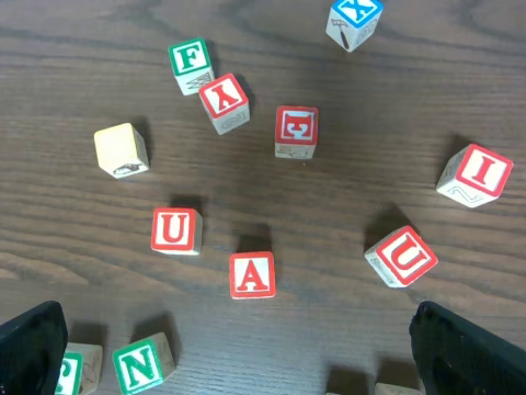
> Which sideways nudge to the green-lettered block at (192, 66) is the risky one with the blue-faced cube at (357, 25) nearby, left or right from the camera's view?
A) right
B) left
A
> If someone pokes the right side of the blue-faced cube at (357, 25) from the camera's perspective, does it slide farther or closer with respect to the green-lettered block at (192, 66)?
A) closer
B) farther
A
